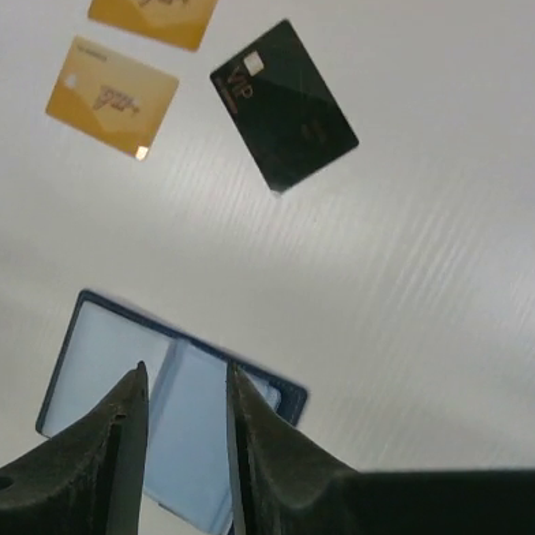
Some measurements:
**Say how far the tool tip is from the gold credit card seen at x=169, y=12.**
26.8 cm

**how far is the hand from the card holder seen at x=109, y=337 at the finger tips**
18.6 cm

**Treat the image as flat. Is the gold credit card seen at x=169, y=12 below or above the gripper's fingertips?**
above

